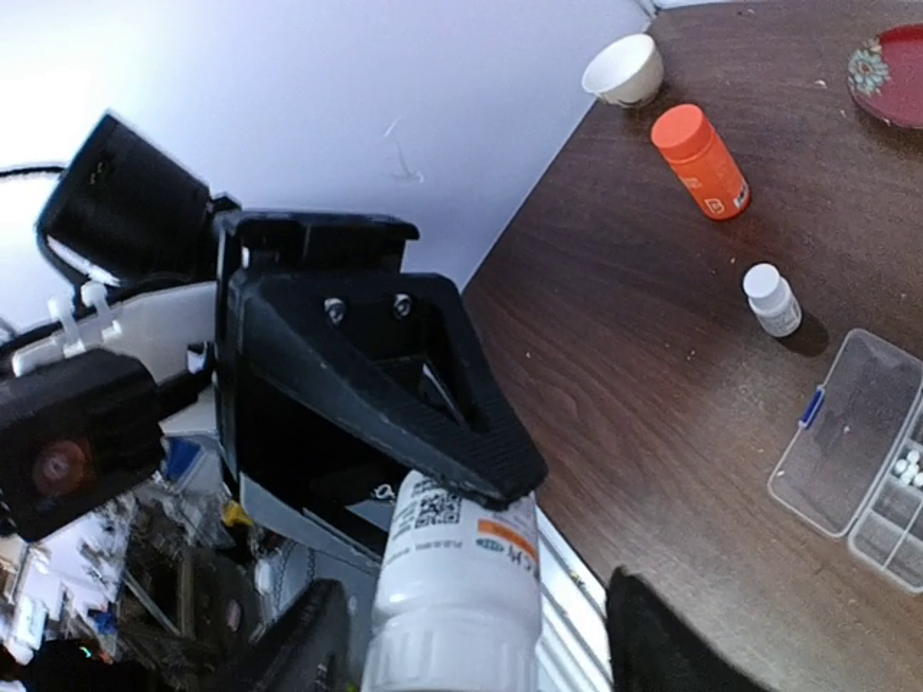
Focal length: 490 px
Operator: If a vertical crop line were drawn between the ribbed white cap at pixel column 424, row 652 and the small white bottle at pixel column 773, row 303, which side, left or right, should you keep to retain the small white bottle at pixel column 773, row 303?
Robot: right
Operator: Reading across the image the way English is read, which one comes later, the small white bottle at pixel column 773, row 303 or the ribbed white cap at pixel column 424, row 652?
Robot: the small white bottle
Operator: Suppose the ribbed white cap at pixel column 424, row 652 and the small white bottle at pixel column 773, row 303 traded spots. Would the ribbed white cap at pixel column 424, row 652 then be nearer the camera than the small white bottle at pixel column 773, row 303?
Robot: no
